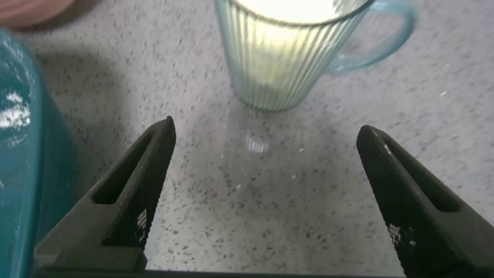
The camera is 7.5 inches above the counter.
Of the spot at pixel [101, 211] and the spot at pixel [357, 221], the spot at pixel [101, 211] is higher.
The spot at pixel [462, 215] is 4.6 inches above the counter.
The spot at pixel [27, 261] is 3.1 inches above the counter.
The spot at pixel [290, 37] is 3.9 inches above the counter.
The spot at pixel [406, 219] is 4.1 inches above the counter.
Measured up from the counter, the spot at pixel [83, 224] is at 4.6 inches.
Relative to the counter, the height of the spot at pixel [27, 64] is 3.1 inches.
